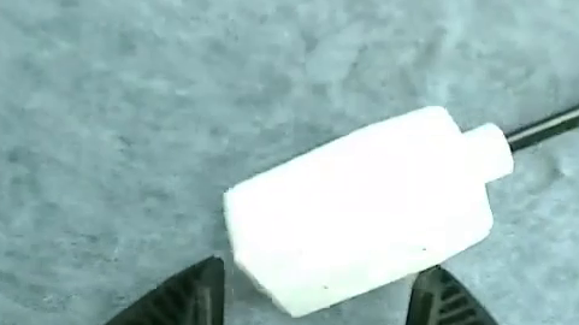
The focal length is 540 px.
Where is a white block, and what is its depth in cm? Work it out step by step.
Location: (361, 211)
Edges: (345, 137), (401, 277)
Size in pixels = √((401 - 345)² + (277 - 137)²) = 151 px
Physical size ≈ 3.2 cm
Depth = focal length · physical size / size in pixels = 540 · 3.2 / 151 = 11.4 cm
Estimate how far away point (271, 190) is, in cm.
10.8
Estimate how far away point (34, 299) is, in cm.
14.0
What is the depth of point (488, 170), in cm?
11.0
